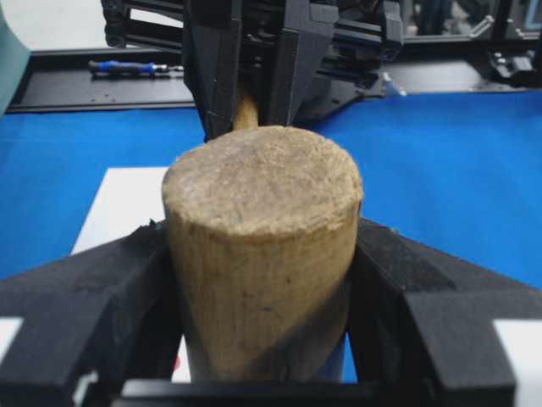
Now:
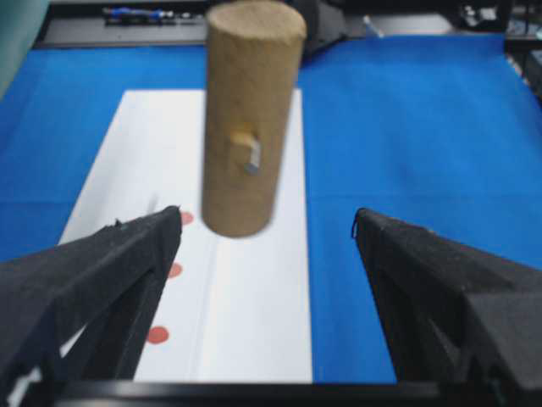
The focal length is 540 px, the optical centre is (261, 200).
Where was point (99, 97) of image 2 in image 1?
[78, 175]
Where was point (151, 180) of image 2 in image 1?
hidden
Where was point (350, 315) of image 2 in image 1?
out of view
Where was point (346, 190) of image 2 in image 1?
hidden
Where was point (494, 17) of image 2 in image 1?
[529, 67]
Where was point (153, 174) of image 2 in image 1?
hidden
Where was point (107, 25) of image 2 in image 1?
[93, 79]
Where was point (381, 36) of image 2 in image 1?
[403, 94]
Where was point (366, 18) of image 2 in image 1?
[385, 74]
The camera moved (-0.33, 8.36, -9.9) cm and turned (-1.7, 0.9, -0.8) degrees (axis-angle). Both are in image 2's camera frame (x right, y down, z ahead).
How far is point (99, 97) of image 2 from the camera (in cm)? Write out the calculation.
In image 1: (78, 175)
Lens distortion: small
With the camera's turn undone = (78, 175) rotated by (1.7, -0.9, 0.8) degrees = (69, 156)
Disparity in y = 156 − 97 = 59 px
Pixels from centre = 156 − 200 = -44 px
Depth = (focal length × move down − pixels from centre × move ahead) / disparity = (540 × 8.36 − (-44) × (-9.9)) / 59 = (4514.4 − 435.6) / 59 = 4078.8 / 59 = 69.1 cm
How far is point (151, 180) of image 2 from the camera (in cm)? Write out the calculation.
In image 1: hidden, so can't triangulate
Depth ≈ 56.1 cm
